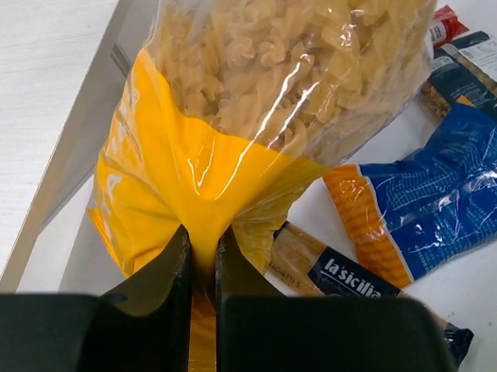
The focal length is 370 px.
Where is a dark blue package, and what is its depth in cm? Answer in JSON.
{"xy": [416, 211], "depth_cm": 46.7}
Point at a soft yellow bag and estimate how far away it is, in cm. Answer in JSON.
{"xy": [275, 63], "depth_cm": 12.8}
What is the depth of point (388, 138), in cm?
58.7
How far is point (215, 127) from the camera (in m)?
0.128
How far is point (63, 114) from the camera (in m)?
0.281
